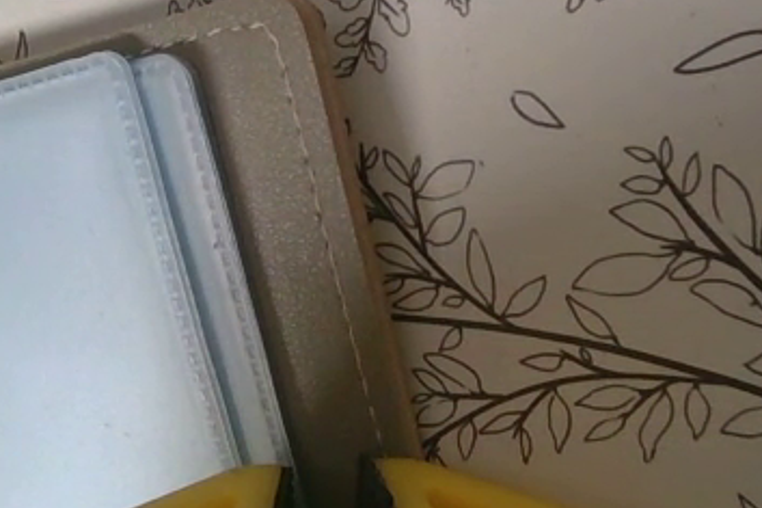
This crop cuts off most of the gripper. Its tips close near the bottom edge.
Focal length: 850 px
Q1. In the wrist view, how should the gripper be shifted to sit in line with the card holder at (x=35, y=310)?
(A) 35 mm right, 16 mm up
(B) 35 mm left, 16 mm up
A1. B

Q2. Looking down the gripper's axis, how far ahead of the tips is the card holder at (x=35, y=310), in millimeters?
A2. 14 mm

